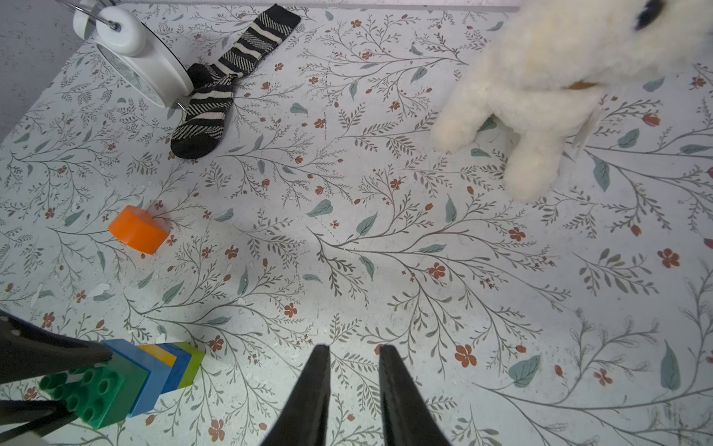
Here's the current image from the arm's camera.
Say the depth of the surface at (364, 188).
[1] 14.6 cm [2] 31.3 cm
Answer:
2
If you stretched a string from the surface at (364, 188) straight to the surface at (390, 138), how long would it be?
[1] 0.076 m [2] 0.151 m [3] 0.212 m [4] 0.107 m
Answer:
1
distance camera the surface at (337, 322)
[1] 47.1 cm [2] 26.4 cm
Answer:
2
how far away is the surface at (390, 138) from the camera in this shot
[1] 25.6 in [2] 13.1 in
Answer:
2
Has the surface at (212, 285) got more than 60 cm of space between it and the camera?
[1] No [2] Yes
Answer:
1
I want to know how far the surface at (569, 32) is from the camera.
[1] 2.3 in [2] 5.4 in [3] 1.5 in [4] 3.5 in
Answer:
2
